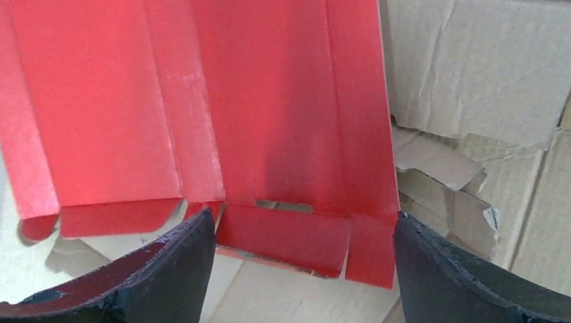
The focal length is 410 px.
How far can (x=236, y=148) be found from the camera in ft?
0.66

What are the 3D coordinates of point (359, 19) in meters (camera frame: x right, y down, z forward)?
(0.027, -0.051, 0.147)

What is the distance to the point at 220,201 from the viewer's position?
0.21m

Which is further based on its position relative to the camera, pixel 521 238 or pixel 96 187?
pixel 96 187

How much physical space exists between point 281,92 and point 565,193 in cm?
12.4

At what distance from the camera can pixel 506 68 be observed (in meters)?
0.14

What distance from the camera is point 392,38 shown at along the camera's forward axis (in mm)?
149

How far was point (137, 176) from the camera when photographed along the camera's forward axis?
0.22m

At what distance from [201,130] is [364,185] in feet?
0.30

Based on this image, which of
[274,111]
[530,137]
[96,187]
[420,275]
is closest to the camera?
[420,275]

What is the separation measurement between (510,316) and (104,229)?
0.21m

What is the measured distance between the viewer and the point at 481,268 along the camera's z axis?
90 mm

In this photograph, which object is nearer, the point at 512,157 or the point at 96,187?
the point at 512,157

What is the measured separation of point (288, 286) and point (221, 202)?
55 mm

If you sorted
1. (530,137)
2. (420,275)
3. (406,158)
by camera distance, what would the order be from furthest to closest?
(406,158)
(530,137)
(420,275)

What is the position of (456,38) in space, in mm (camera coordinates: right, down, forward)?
(60, -43, 140)

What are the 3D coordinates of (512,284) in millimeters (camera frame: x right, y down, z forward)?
(47, 26, 81)

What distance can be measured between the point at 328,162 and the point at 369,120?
2.8 cm

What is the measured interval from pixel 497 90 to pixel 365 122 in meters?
0.05

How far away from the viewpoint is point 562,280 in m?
0.16

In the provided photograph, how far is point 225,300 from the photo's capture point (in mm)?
213

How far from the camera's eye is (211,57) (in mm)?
197

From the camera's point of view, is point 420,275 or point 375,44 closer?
point 420,275
